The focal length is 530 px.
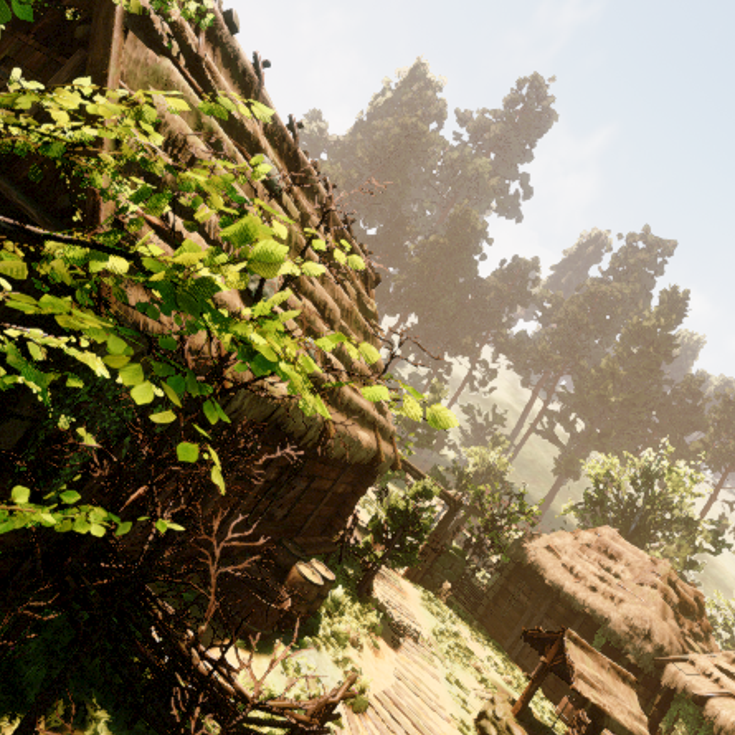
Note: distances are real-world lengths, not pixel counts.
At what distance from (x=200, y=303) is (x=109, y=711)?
19.0 ft

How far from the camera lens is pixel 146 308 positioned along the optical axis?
78.3 inches

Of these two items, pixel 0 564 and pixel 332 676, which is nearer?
pixel 0 564

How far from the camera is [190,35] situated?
7071mm

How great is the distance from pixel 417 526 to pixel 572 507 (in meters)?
22.0

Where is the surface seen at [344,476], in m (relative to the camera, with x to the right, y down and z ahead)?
(-0.60, 2.77, 14.05)

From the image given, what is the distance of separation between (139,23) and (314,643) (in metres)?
10.5

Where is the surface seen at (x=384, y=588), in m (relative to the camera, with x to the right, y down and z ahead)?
(0.53, 7.02, 17.60)

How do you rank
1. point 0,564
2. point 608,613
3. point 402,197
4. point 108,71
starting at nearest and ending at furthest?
point 108,71, point 0,564, point 608,613, point 402,197

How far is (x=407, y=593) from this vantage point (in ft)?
62.5

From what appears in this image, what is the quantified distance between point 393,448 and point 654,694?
11.6m

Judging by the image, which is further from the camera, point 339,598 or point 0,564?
point 339,598

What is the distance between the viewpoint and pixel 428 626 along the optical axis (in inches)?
675

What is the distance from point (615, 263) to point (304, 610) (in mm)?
74780

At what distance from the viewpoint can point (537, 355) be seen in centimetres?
6666

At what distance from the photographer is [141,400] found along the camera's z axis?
4.44 feet

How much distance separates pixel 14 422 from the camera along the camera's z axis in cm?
488

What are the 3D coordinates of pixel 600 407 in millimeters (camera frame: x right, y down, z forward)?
(27400, 4352, 62723)

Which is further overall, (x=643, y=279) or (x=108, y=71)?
(x=643, y=279)

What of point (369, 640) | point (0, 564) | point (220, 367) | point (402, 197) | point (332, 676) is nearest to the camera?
point (220, 367)

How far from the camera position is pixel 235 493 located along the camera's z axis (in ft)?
32.0

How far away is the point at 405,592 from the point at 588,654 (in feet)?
26.3

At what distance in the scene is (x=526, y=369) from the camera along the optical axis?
67.9m
